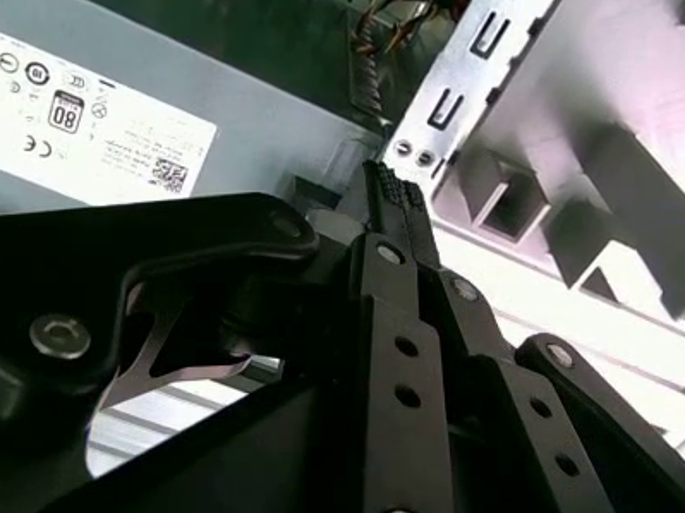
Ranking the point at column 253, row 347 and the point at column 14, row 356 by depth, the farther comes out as the point at column 253, row 347.
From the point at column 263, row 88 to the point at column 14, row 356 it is 13.8 cm.
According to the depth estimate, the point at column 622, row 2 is 32.8 cm from the camera.
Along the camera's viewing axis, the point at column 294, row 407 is 8.4 cm out.
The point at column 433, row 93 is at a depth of 18.0 cm.
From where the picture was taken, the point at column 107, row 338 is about 7.8 cm away.
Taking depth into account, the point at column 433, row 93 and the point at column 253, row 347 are 9.5 cm apart.
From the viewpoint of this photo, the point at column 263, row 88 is 19.4 cm away.
